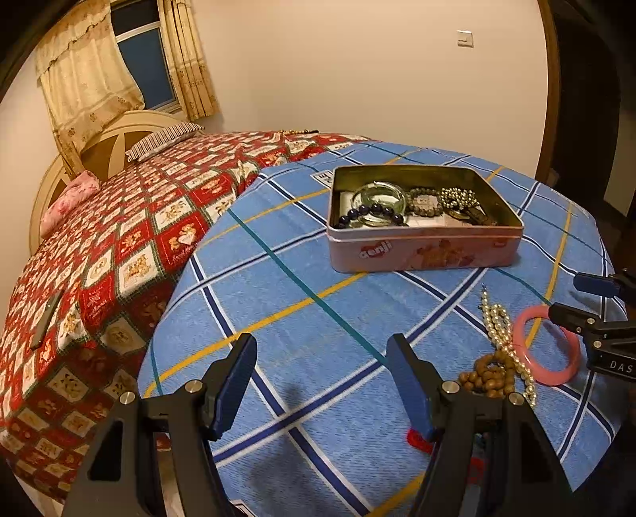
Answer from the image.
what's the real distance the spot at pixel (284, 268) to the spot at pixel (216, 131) around 239.2 cm
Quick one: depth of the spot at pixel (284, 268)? around 24.0 cm
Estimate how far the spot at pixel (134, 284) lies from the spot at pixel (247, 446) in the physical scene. around 31.0 cm
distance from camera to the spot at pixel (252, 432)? around 12.6 cm
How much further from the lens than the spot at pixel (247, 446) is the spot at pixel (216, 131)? around 181.2 cm
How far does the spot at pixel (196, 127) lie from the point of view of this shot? around 146.8 cm
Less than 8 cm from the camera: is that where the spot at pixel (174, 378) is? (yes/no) no
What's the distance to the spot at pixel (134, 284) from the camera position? around 29.4 cm
